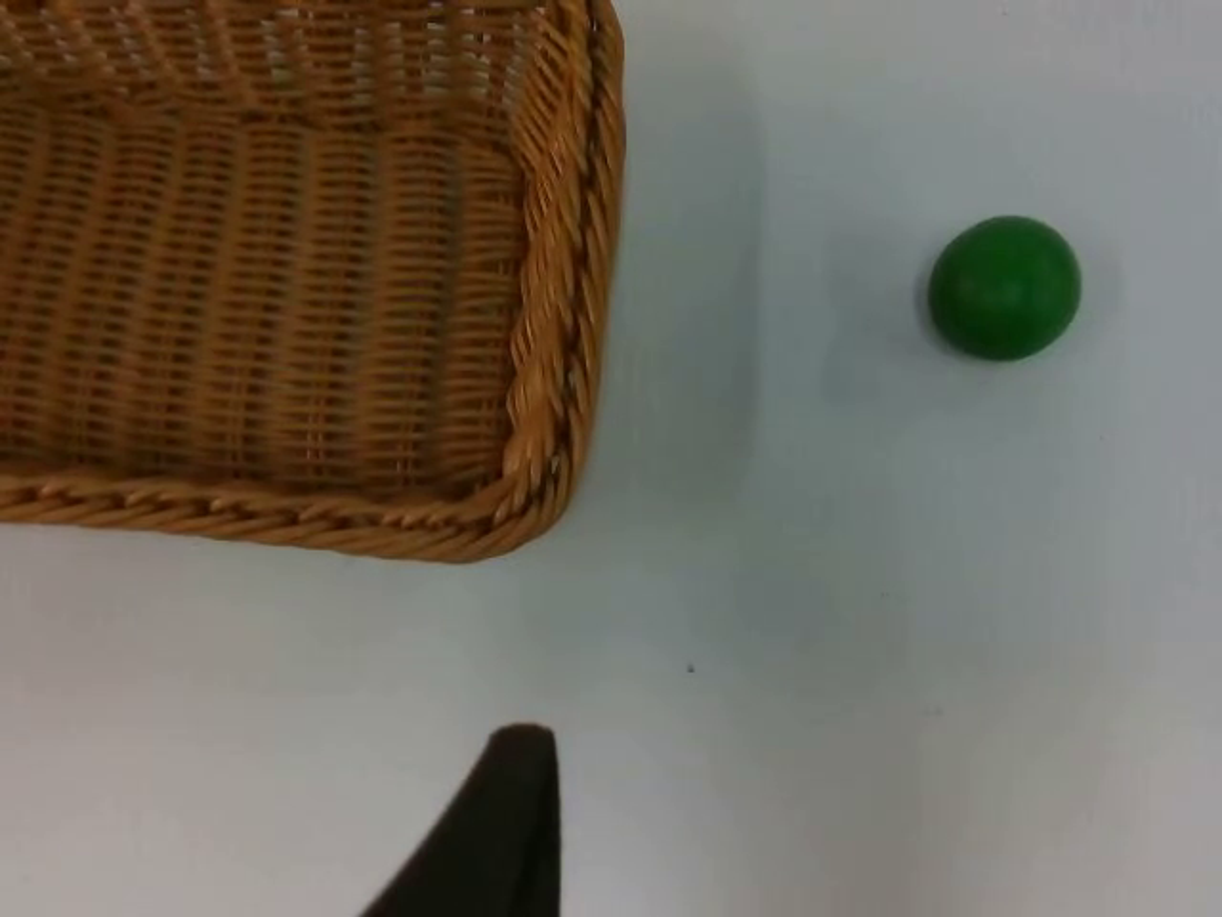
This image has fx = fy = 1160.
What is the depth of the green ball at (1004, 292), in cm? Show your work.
Actual size: about 4.3 cm
Edges: (1004, 216), (1004, 362)
Size in the image = 362 - 216 = 146 px
Depth = focal length * actual size / size in the image = 1160 * 4.3 / 146 = 34.2 cm
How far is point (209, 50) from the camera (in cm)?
37.8
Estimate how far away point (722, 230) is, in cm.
39.2
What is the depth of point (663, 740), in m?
0.345
